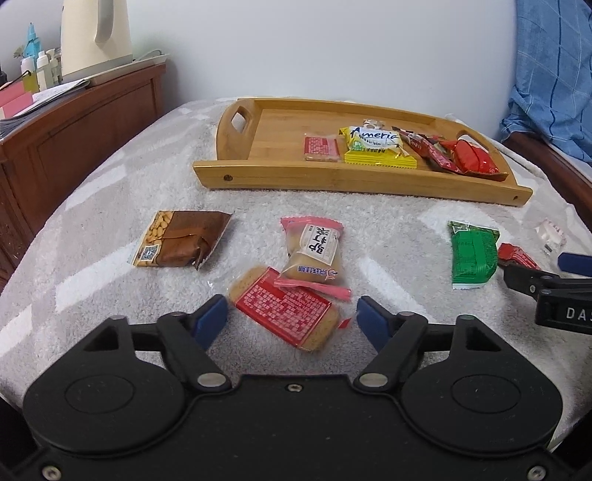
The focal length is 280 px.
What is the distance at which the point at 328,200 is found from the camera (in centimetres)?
24.0

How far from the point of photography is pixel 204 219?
0.635 ft

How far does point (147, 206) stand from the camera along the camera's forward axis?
23.4 centimetres

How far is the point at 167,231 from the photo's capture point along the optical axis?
7.46 inches

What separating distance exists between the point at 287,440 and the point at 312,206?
7.95 inches

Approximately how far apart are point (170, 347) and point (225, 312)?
64 mm

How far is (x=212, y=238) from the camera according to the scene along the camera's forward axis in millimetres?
185

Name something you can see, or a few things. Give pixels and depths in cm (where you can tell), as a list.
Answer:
- pink-ended clear wrapper (315, 252)
- red label (285, 309): 15.7 cm
- fluffy grey-and-white checked blanket (110, 207): 24.0 cm
- glossy brown peanut bar (181, 242): 17.9 cm

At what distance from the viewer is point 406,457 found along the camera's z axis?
0.036 m

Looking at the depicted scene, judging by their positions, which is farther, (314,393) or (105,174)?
(105,174)

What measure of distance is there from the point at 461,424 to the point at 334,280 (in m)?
0.136

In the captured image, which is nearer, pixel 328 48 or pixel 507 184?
pixel 507 184

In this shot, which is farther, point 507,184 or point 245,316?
point 507,184

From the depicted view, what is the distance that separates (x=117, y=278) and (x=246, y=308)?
0.343 feet

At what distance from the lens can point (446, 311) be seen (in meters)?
0.165

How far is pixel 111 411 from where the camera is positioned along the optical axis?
0.041 m

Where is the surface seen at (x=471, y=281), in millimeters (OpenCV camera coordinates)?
(133, 36, 174)

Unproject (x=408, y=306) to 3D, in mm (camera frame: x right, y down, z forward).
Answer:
(76, 49, 168)
